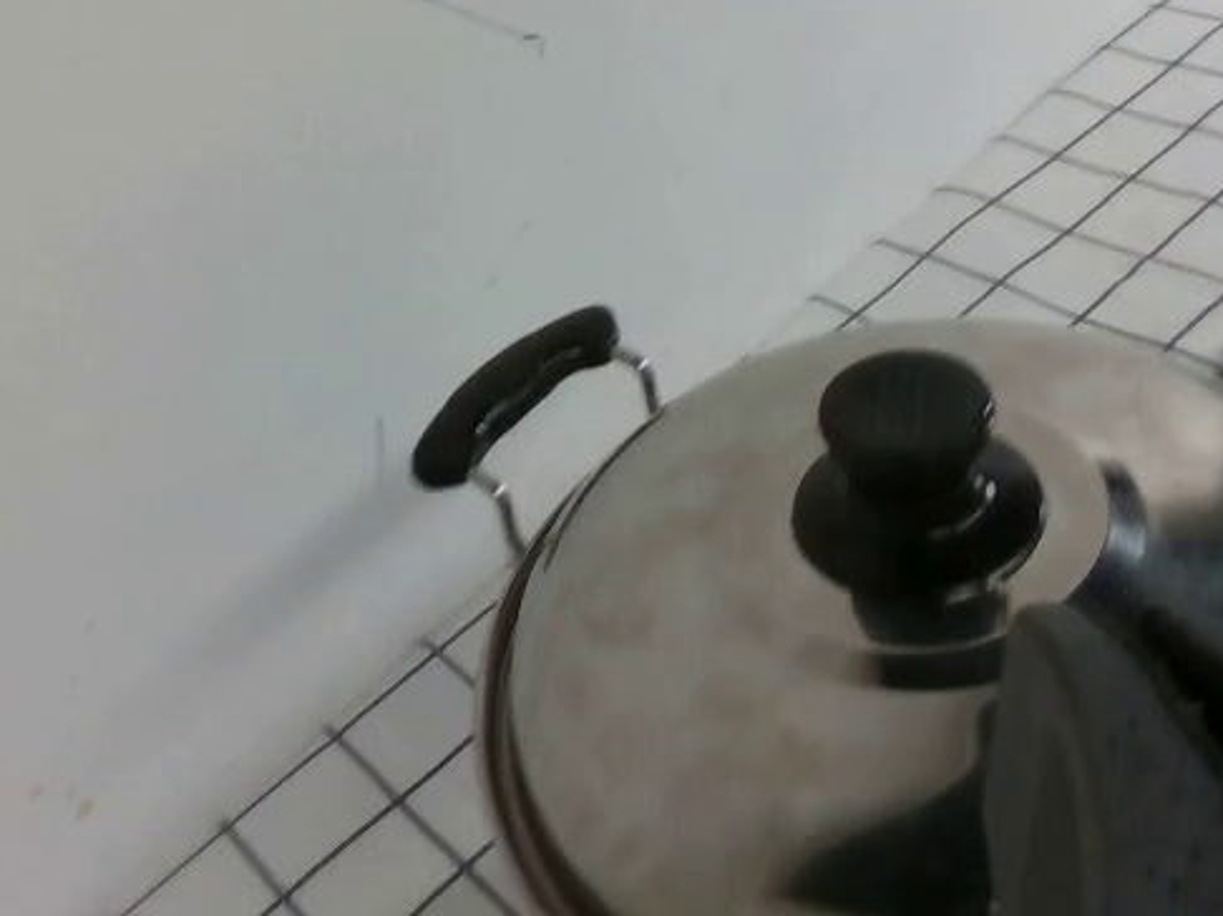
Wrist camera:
With respect to the knob at pixel (907,418), what is the relative position of the lid at pixel (756,640) along the camera's left/right, up/down and forward/back axes?
3.1 centimeters left, 5.1 centimeters down, 1.4 centimeters forward.
Quick check: is the knob less than 7 centimeters wide? (Y/N)
Y.
